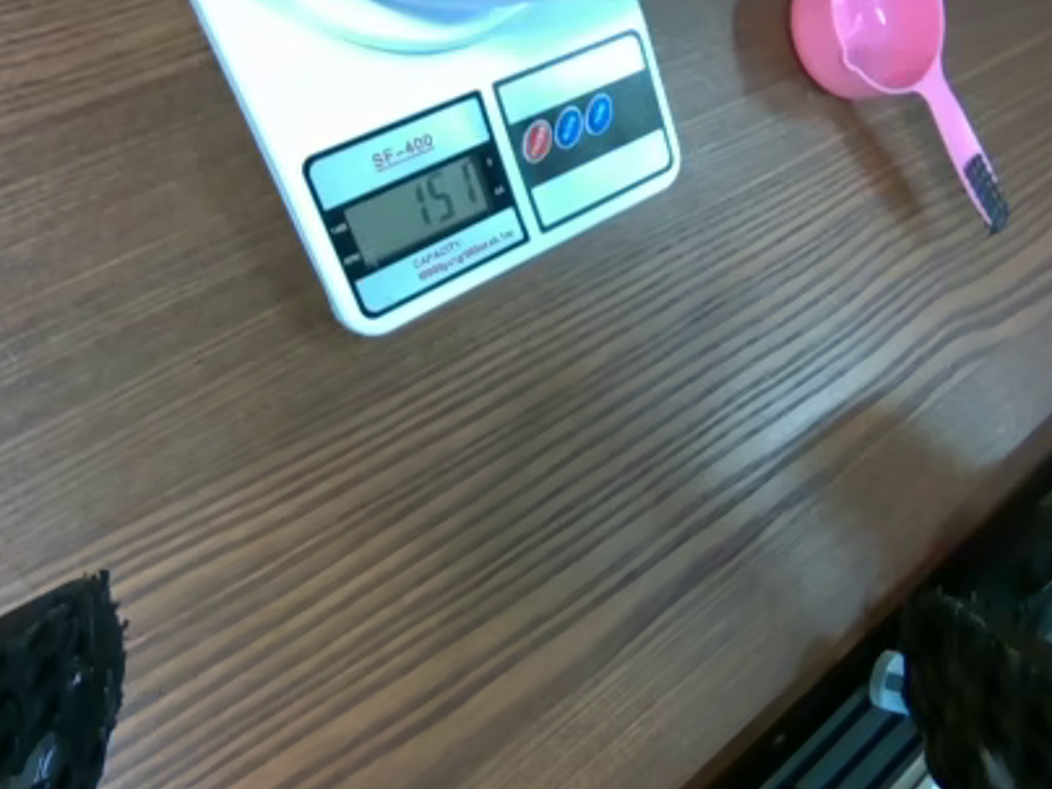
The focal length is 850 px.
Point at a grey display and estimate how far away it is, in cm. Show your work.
Pixel: (436, 201)
Edge pixels: (357, 240), (480, 183)
Apparent size = sqrt((480 - 357)**2 + (240 - 183)**2) = 136 px
Actual size ~ 4.7 cm
Depth = focal length * actual size / apparent size = 850 * 4.7 / 136 = 29.4 cm
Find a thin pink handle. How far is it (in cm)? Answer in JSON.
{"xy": [962, 144], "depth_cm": 39.3}
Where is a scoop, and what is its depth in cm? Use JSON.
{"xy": [871, 22], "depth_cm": 39.1}
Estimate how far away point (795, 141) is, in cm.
38.5
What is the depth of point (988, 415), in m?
0.46
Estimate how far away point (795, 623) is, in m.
0.39
